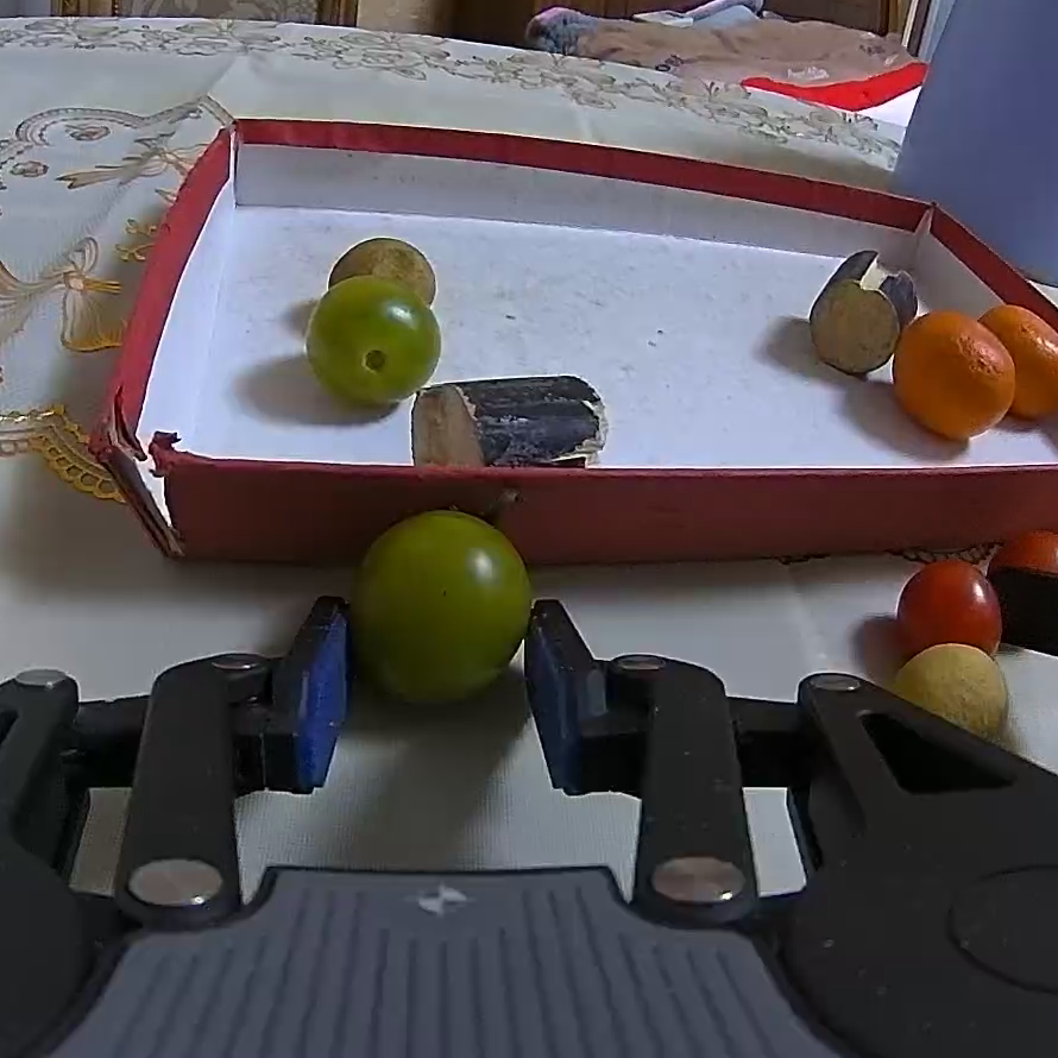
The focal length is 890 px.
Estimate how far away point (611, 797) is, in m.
0.149
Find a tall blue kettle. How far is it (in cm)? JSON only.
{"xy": [1031, 133], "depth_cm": 39.9}
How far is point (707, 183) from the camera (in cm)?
34.8
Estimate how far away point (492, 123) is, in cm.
46.6
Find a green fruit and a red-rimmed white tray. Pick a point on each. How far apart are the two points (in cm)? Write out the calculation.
Green fruit: pixel (444, 594), depth ≈ 14.1 cm
Red-rimmed white tray: pixel (661, 278), depth ≈ 32.5 cm
Offset across the image ≈ 11.4 cm
Depth offset = 32.5 - 14.1 = 18.4 cm
Distance = √(offset across the image² + depth offset²) = √(11.4² + 18.4²) = 21.6 cm
